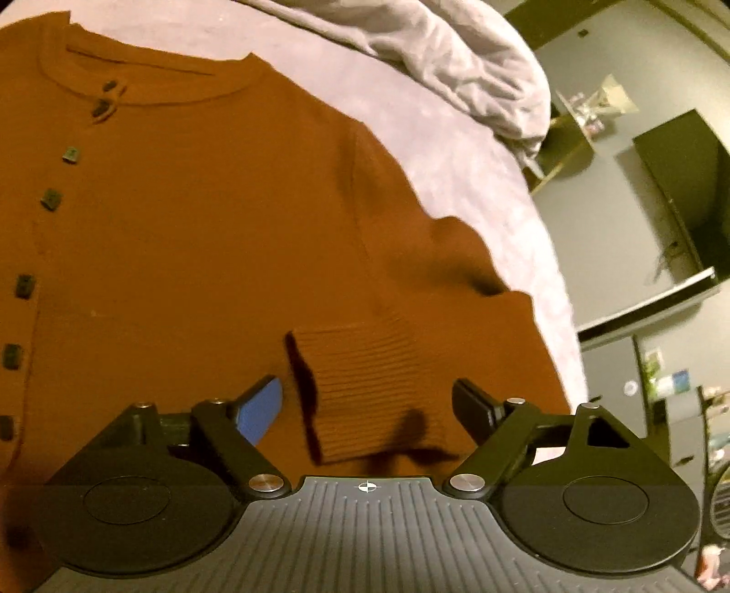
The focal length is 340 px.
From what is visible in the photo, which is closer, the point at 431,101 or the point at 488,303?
the point at 488,303

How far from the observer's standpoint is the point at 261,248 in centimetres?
16.7

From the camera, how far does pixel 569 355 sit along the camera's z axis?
0.410 meters

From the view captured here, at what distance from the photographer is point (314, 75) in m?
0.274

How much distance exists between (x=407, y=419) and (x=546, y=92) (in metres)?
0.729

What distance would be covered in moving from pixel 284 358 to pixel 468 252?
17.6cm

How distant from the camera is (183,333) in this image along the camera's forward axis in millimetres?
127

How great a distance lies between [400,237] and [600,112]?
1.936 meters

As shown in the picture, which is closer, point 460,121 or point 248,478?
point 248,478

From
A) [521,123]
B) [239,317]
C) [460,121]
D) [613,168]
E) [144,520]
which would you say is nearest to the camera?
[144,520]

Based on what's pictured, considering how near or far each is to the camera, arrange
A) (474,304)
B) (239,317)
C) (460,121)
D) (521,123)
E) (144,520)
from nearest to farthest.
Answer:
(144,520), (239,317), (474,304), (460,121), (521,123)

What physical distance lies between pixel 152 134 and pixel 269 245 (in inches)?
3.79

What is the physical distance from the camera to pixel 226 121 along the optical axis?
0.180m

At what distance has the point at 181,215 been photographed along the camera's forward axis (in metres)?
0.144

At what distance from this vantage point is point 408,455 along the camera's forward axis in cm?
15.5

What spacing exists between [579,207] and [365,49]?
1772 millimetres

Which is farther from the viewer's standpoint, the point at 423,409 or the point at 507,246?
the point at 507,246

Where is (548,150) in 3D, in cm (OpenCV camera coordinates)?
(114.9, -94.7, 177.3)

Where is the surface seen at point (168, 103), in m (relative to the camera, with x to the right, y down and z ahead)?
(-0.121, -0.120, 0.155)

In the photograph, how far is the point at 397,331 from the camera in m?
0.181

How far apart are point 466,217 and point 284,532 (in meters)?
0.337

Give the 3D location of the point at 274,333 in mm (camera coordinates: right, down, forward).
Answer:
(-43, 15, 154)

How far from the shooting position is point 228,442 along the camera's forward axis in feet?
0.237
